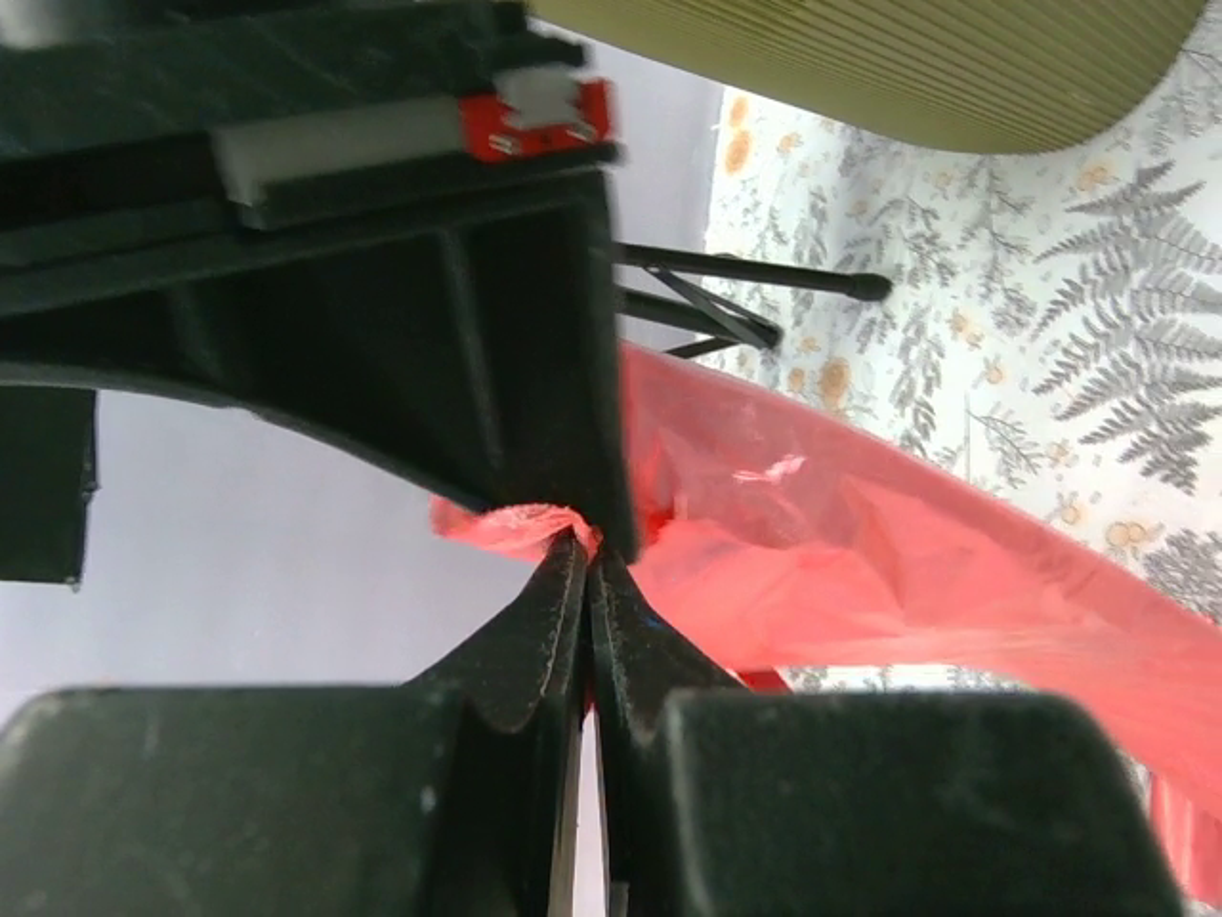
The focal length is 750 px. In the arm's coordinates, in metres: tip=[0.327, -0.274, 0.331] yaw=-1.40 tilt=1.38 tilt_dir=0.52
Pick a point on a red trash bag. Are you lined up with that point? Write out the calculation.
Red trash bag: at (808, 545)
Going straight down, the gripper lands at: (883, 584)
Offset right in the picture ≈ 0.000 m
Offset up in the picture ≈ 0.008 m
Picture right, in the arm's axes = (cos(yaw), sin(yaw)) = (cos(-1.40), sin(-1.40)) = (0.170, -0.985)
Picture up, in the arm's axes = (-sin(yaw), cos(yaw)) = (0.985, 0.170)
Move = offset right × picture right + offset up × picture up = 0.000 × (0.170, -0.985) + 0.008 × (0.985, 0.170) = (0.008, 0.001) m
Target = tip + move = (0.327, -0.274) + (0.008, 0.001) = (0.335, -0.273) m
Distance to move = √(0.008² + 0.001²) = 0.008 m
Lined up (within 0.02 m)? 0.008 < 0.02, so yes
